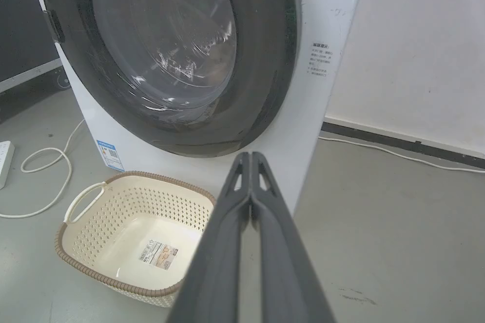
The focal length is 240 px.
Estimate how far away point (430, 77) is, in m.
0.763
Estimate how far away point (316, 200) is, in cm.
74.1
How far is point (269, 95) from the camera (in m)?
0.355
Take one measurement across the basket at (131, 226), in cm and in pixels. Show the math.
Real size ≈ 25.4 cm
Edges: (107, 285), (154, 174)
Size in the image = √((154 − 107)² + (285 − 174)²) = 121 px
